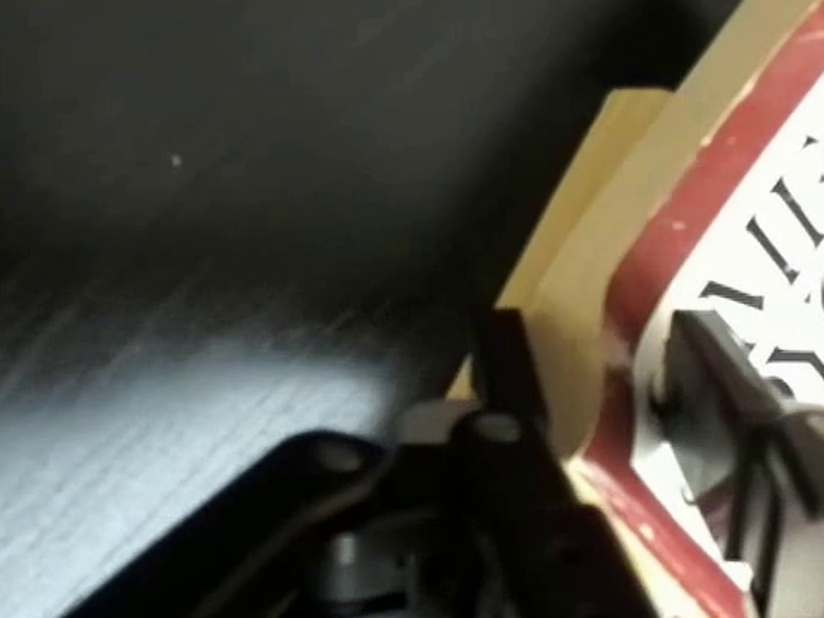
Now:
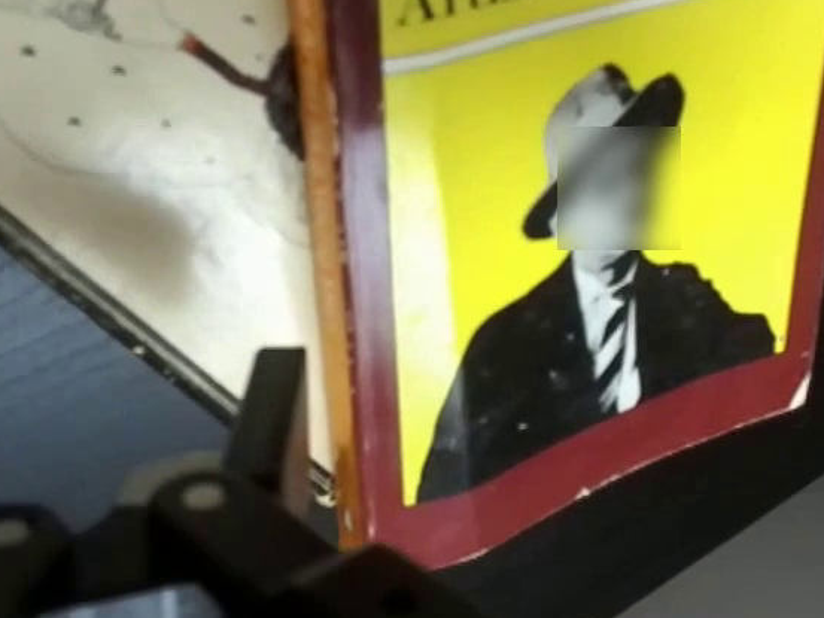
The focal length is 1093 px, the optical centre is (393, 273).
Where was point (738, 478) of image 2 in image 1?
out of view
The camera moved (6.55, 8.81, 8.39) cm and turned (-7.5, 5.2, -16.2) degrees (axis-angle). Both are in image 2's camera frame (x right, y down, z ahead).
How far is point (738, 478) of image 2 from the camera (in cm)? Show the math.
Same point in image 1: out of view, so can't triangulate
Depth ≈ 30.5 cm
